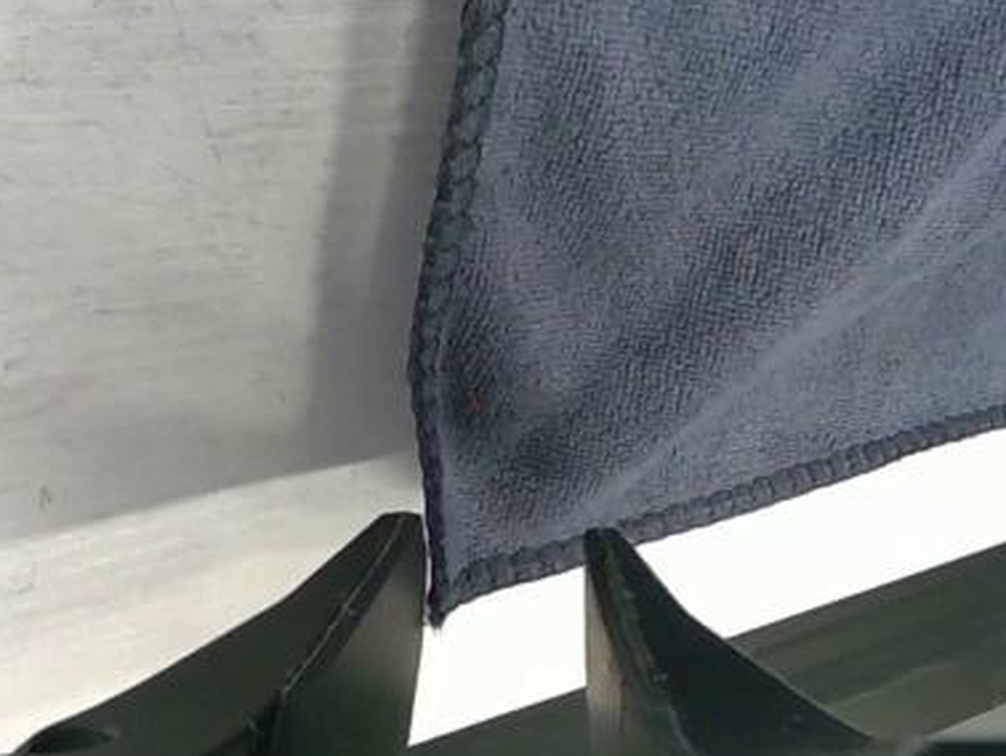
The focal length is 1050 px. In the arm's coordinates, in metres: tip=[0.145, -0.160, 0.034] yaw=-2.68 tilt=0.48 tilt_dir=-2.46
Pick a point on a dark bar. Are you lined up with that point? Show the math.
Dark bar: pixel (940, 626)
Going straight down, the gripper lands at: (462, 482)
Error right in the picture ≈ 0.164 m
Error up in the picture ≈ -0.165 m
Picture right, in the arm's axes = (cos(yaw), sin(yaw)) = (cos(-2.68), sin(-2.68)) = (-0.895, -0.445)
Picture up, in the arm's axes = (-sin(yaw), cos(yaw)) = (0.445, -0.895)
Move = error right * picture right + error up * picture up = 0.164 * (-0.895, -0.445) + (-0.165) * (0.445, -0.895) = (-0.220, 0.075) m
New position = tip + move = (0.145, -0.160) + (-0.220, 0.075) = (-0.075, -0.085) m
Length of the move = sqrt((-0.220)^2 + 0.075^2) = 0.232 m
Lined up (within 0.02 m)? 0.232 >= 0.02, so no
